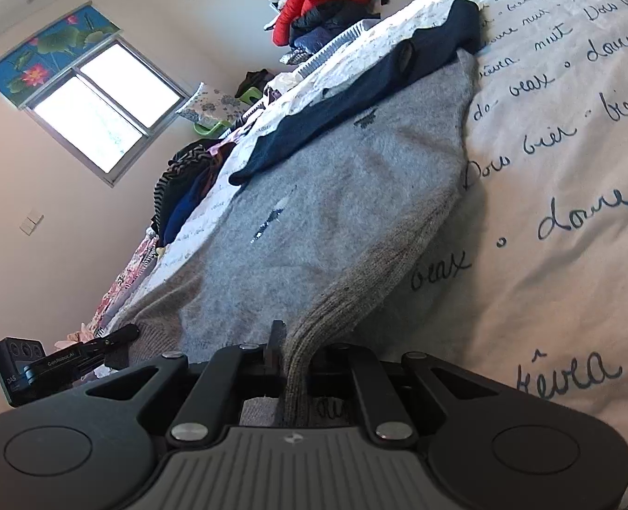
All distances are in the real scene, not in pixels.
Please give distance of the point at (514,271) from the point at (97,137). A rough figure will do. Tell me briefly. Around 2.75 metres, point to point.
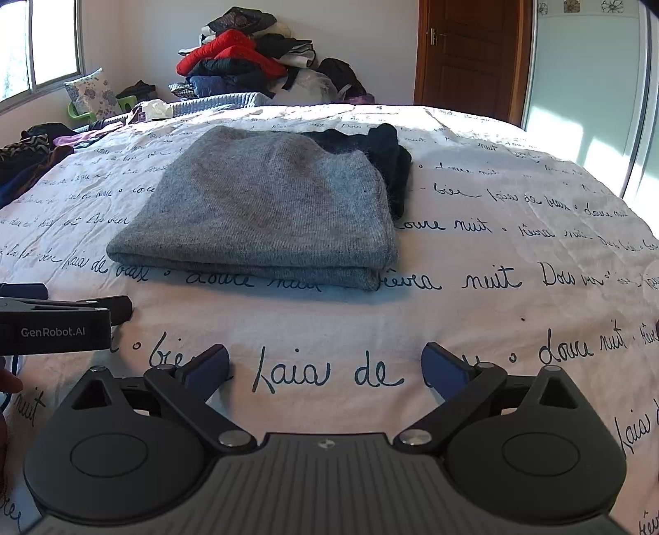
Please give distance of the point at (125,330) from the point at (568,226). A rough figure will do. Tell me briefly. Around 0.39 metres, point to point.
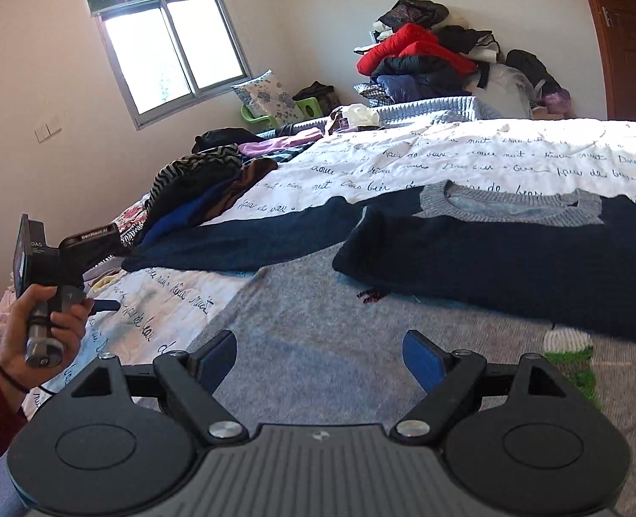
Please give distance of the point at (305,301) from the point at (276,371). A rough figure will do. Tell me briefly. Around 0.07 metres, point to point.
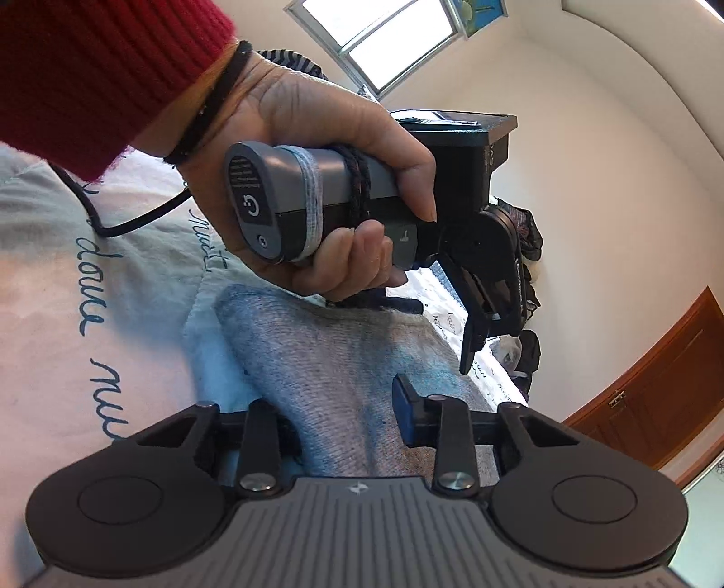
Please give distance of the point at (349,159) from the point at (129,211). A rough figure will do. Tell me briefly. Around 0.10 metres, point to point.
